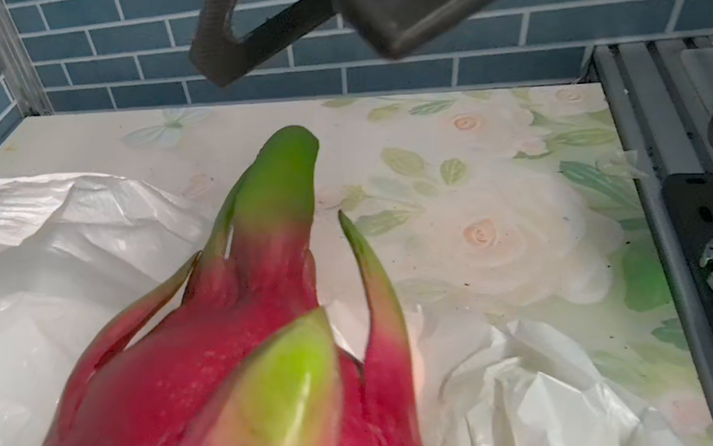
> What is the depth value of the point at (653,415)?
Roughly 27.1cm.
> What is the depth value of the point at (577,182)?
Roughly 50.7cm.
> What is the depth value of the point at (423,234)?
Roughly 47.0cm.
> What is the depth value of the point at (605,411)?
Roughly 25.8cm.
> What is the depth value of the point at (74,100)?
Roughly 73.8cm.
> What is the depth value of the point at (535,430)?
Roughly 23.8cm.
